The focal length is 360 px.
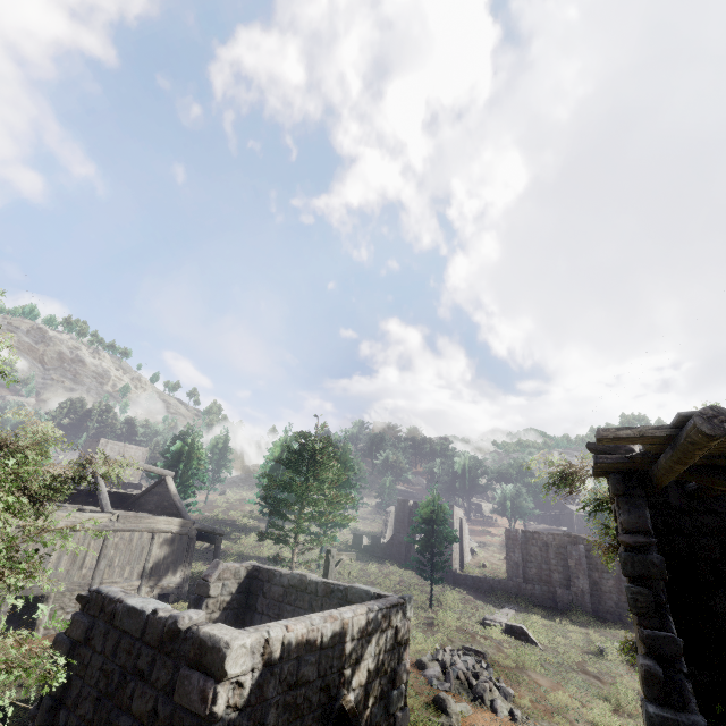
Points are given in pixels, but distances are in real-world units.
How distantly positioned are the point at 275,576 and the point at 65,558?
40.3 feet

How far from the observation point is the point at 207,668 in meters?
4.91

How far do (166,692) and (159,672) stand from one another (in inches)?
12.4

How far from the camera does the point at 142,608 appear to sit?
599 centimetres

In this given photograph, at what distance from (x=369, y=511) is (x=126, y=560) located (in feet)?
187

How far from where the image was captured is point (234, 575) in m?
11.4

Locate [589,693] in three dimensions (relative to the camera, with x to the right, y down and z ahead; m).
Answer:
(11.15, 16.30, 17.89)

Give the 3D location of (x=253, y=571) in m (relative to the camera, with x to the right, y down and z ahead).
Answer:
(-3.59, 6.82, 11.89)

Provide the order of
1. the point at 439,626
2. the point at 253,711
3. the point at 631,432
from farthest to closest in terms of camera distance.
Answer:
the point at 439,626, the point at 253,711, the point at 631,432

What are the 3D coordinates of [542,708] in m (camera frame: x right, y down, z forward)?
(7.72, 14.82, 15.58)

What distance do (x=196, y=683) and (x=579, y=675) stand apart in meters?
24.2

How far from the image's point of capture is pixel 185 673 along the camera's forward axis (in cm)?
500

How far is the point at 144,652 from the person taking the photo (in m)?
5.61

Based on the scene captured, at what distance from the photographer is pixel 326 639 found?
21.5 feet

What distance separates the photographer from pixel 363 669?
24.1 feet

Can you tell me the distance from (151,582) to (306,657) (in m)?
18.2

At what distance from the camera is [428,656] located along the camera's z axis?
18156 mm

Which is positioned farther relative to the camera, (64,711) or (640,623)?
(64,711)

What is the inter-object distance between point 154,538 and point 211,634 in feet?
60.2

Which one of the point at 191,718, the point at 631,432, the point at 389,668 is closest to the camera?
the point at 631,432

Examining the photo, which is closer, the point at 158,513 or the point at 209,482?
the point at 158,513

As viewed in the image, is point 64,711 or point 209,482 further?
point 209,482

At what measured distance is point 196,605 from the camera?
10.5m
